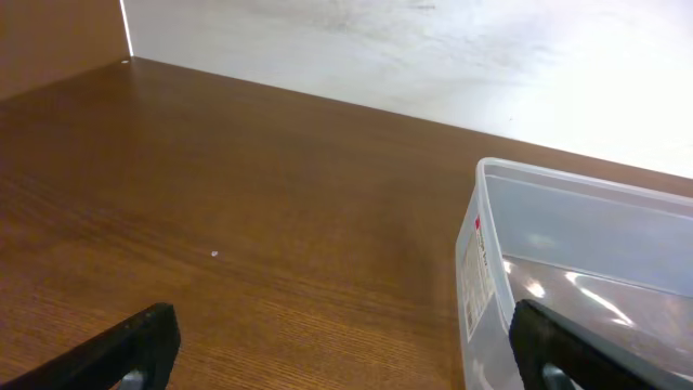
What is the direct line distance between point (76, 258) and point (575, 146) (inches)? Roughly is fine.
They're about 27 in apart.
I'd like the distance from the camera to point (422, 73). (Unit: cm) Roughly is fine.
57 cm.
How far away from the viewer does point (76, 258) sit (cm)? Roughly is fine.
29 cm, roughly.
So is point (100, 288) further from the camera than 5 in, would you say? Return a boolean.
true
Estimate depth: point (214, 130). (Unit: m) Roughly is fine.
Somewhere near 0.49 m.
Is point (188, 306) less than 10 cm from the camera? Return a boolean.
false
